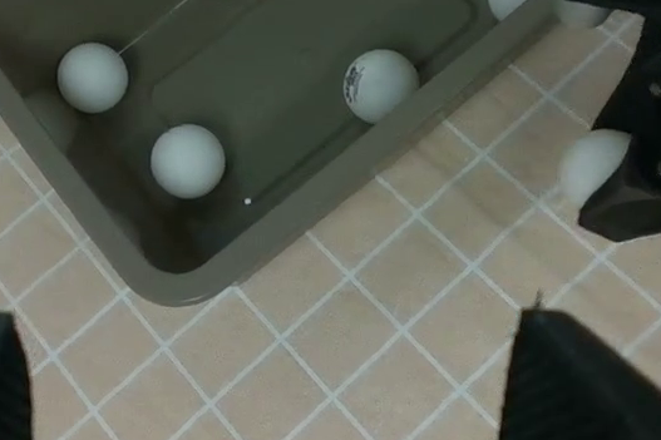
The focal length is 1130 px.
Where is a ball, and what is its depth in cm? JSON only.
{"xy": [187, 153], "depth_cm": 58.9}
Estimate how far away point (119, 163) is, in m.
0.633
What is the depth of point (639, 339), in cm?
53.0
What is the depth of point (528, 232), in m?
0.566
